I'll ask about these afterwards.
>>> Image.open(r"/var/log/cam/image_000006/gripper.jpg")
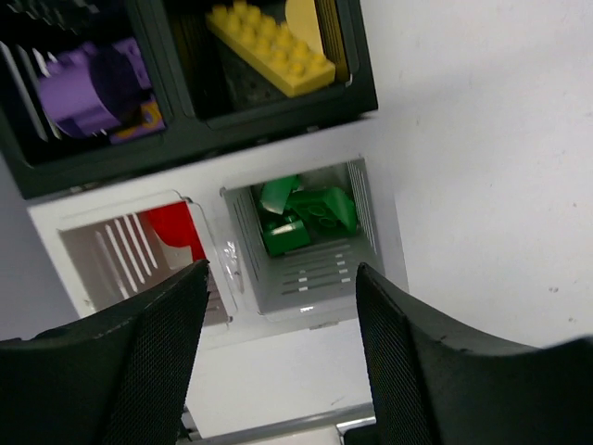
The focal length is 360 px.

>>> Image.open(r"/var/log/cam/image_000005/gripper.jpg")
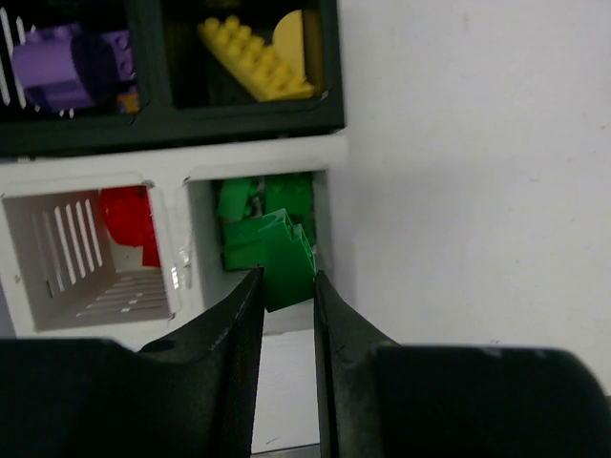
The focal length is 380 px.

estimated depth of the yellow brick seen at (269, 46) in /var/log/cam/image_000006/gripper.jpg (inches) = 8.4
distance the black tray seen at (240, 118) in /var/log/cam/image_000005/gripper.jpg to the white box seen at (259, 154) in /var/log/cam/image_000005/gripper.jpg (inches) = 0.8
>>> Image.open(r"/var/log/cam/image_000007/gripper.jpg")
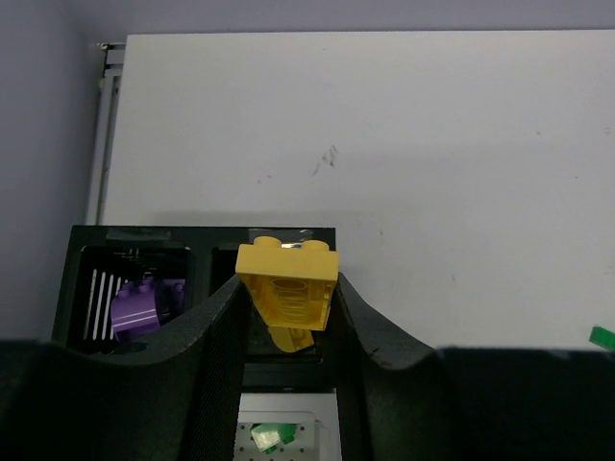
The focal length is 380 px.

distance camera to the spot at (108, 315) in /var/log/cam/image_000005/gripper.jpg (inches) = 8.5
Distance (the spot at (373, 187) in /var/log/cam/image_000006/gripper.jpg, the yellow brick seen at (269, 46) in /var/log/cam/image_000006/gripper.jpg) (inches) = 4.2
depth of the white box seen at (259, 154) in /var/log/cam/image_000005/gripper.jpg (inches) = 7.6
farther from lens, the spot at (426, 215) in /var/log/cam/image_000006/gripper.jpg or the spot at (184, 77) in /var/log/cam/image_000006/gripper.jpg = spot at (426, 215) in /var/log/cam/image_000006/gripper.jpg
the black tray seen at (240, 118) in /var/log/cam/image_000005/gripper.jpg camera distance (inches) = 7.4
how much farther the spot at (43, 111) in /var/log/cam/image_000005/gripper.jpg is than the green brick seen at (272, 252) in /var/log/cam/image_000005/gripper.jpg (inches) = 3.3
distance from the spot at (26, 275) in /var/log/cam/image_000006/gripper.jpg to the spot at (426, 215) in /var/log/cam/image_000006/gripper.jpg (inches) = 13.3
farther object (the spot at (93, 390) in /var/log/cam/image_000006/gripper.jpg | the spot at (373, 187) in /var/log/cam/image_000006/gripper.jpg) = spot at (373, 187) in /var/log/cam/image_000006/gripper.jpg
